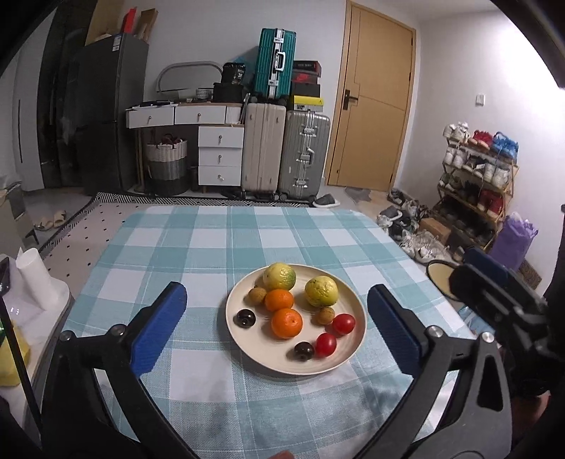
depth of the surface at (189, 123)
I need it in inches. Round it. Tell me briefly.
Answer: The depth of the surface at (189, 123) is 56 in.
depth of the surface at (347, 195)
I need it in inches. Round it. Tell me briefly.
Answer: The depth of the surface at (347, 195) is 83 in.
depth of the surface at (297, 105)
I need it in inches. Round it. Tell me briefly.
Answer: The depth of the surface at (297, 105) is 61 in.
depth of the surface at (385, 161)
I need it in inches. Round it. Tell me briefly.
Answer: The depth of the surface at (385, 161) is 89 in.
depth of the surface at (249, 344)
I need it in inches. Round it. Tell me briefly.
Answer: The depth of the surface at (249, 344) is 10 in.
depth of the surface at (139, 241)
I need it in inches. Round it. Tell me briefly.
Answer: The depth of the surface at (139, 241) is 16 in.
